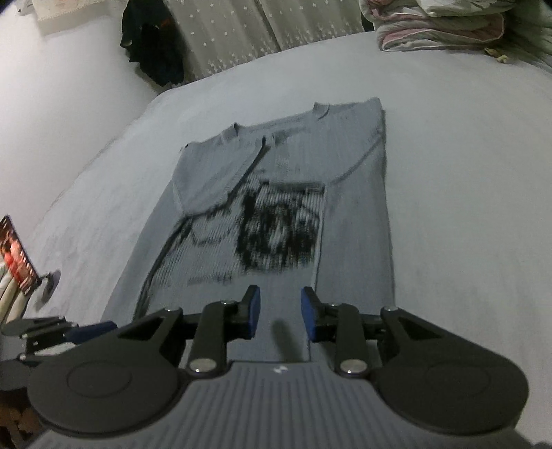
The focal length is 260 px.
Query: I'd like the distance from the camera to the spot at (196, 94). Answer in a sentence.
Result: Its depth is about 0.990 metres.
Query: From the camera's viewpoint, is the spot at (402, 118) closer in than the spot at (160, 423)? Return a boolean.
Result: False
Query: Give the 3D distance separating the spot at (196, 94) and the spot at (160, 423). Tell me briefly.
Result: Estimated: 1.192 metres.
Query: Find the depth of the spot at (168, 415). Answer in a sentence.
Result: The depth is 0.038 metres.
